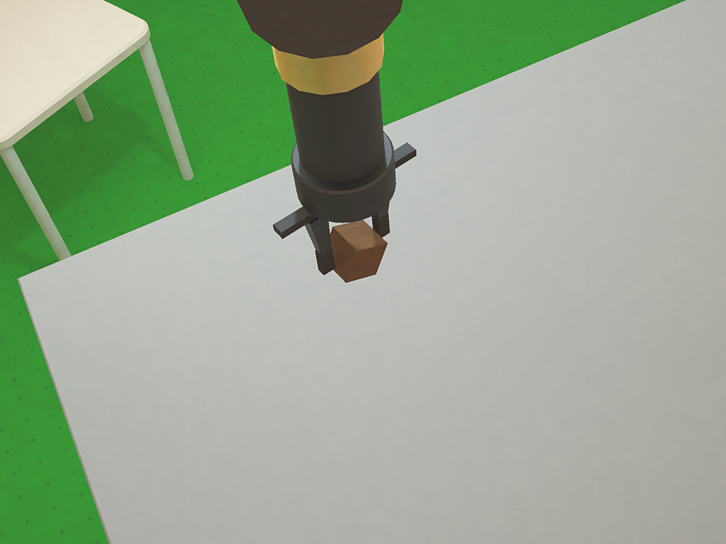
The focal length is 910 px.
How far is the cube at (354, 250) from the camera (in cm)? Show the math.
Actual size ~ 3.6 cm
Endpoints: (333, 255), (387, 244)
Size in the image = sqrt((387 - 333)**2 + (255 - 244)**2) = 55 px
Distance from the camera = focal length * actual size / size in the image = 910 * 3.6 / 55 = 59.6 cm
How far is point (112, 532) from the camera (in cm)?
76.6
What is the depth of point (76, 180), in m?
2.31
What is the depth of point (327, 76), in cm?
44.8
